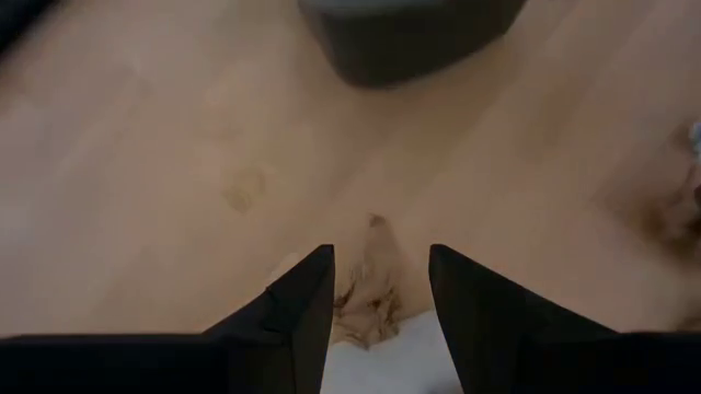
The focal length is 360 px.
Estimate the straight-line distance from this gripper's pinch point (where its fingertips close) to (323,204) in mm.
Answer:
136

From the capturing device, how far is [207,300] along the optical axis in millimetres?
237

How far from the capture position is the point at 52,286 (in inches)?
9.85

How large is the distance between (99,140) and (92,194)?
0.042 metres

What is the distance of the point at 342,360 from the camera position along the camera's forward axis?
0.221 meters

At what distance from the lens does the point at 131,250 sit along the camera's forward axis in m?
0.249

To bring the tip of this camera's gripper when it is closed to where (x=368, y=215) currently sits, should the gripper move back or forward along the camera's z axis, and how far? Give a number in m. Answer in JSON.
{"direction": "forward", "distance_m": 0.128}

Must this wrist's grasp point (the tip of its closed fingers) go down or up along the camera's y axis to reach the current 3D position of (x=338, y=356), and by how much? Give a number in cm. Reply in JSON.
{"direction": "down", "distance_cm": 7.9}

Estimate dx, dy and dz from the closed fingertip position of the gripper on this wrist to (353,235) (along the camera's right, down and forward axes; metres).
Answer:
(-0.010, 0.005, 0.126)

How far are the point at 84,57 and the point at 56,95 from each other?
0.126 feet

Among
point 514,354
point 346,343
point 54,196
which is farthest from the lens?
point 54,196

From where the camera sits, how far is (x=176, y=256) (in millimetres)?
245

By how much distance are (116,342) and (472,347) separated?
0.068m

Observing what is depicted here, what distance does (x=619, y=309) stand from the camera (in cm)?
21.0

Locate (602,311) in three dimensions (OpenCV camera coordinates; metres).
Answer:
(0.151, 0.067, 0.211)

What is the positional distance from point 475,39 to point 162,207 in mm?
246

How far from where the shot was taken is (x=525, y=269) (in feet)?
0.722

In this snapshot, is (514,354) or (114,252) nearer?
(514,354)

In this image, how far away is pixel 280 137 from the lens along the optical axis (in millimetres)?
255

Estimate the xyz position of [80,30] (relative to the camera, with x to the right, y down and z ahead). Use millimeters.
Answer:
(-228, -142, 293)

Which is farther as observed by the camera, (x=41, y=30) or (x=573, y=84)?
(x=41, y=30)

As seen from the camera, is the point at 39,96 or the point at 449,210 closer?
the point at 449,210

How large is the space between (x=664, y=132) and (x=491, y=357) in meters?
0.248

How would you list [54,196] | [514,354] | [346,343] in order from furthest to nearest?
[54,196] → [346,343] → [514,354]

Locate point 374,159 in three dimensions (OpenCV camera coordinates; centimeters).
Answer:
(1.5, -2.8, 24.5)

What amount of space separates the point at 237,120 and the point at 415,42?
0.138m

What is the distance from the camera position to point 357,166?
0.803 ft
